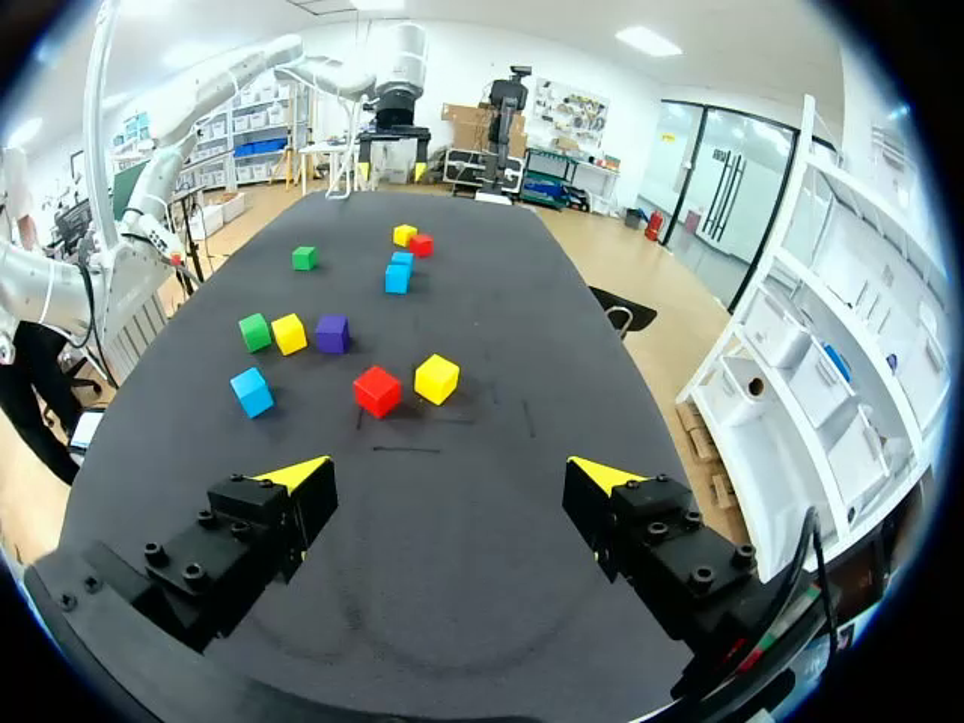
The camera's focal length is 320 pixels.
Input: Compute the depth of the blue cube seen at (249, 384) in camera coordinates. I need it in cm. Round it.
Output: 24 cm
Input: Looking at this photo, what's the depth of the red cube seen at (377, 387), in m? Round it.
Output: 0.27 m
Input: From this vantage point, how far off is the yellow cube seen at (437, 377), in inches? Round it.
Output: 11 in
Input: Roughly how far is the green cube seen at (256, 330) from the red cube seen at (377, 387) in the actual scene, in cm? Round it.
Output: 17 cm
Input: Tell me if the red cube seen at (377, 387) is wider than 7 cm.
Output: no
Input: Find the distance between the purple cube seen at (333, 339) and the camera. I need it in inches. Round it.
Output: 13 in
